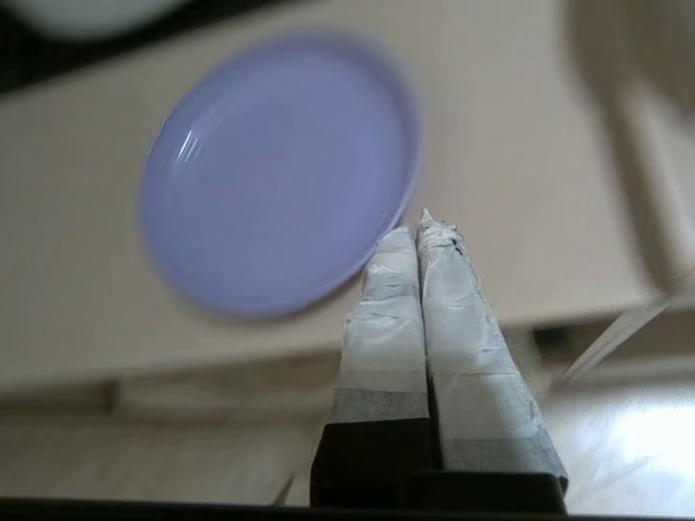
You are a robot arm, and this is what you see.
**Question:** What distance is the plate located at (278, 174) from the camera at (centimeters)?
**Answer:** Depth: 32.3 centimeters.

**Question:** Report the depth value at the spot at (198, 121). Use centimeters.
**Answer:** Approximately 35.0 centimeters.

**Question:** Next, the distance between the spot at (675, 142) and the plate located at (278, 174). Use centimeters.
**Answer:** Just about 23.2 centimeters.

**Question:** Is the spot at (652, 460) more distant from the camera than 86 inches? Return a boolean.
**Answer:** false

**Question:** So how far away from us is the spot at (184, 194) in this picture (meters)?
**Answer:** Estimated at 0.342 meters.

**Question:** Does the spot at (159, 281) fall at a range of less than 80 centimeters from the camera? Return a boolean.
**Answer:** true

